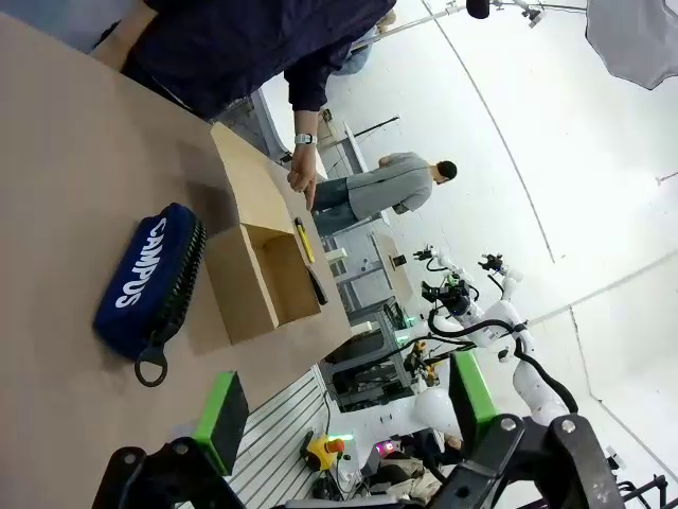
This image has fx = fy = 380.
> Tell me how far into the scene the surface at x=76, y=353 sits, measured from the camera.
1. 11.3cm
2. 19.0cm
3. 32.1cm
3
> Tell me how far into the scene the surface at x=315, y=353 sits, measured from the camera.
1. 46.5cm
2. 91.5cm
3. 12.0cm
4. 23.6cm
2
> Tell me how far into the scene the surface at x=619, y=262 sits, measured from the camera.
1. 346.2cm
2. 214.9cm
1
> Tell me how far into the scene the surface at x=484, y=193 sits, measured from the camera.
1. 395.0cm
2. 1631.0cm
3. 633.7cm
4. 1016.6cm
1
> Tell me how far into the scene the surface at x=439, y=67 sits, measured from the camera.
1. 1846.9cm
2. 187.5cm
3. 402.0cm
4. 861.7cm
3
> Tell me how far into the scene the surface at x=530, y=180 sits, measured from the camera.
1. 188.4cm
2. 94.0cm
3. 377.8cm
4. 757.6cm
3
